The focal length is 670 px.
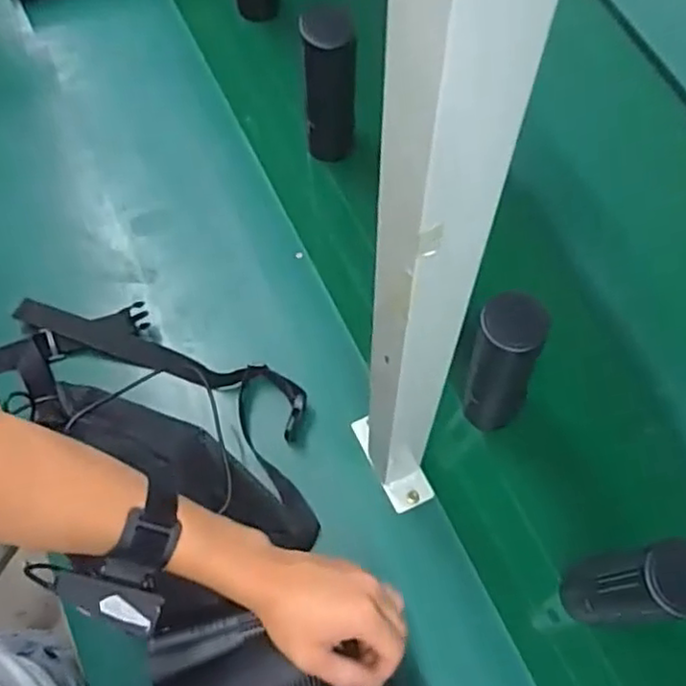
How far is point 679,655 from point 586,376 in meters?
0.287

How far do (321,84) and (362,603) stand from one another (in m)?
0.508

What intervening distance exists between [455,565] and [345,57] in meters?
0.484

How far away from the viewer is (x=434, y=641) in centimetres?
55.2

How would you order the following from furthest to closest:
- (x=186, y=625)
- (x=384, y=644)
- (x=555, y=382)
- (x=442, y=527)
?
(x=555, y=382) → (x=442, y=527) → (x=186, y=625) → (x=384, y=644)

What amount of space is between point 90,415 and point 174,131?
0.399 m

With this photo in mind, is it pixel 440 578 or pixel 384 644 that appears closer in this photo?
pixel 384 644

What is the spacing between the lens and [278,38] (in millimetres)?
991

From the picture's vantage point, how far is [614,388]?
70.3 cm

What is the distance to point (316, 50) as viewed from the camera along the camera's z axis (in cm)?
66.9

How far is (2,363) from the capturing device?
686 millimetres

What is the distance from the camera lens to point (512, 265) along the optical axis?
0.714m

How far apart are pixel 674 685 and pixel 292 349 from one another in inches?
18.75

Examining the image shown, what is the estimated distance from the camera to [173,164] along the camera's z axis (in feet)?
2.647

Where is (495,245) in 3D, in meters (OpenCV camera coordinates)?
(0.159, -0.096, 0.708)

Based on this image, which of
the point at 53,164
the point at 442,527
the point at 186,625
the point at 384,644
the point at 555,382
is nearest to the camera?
the point at 384,644

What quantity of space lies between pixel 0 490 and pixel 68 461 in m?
0.041

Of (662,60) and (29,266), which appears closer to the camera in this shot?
(29,266)

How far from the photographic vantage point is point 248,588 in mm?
440

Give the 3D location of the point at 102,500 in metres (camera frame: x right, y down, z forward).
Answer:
(-0.153, 0.102, 0.420)

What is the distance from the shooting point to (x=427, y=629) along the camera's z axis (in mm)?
556

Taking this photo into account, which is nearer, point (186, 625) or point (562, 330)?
point (186, 625)

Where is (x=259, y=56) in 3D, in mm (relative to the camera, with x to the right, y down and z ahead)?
(-117, -397, 1014)
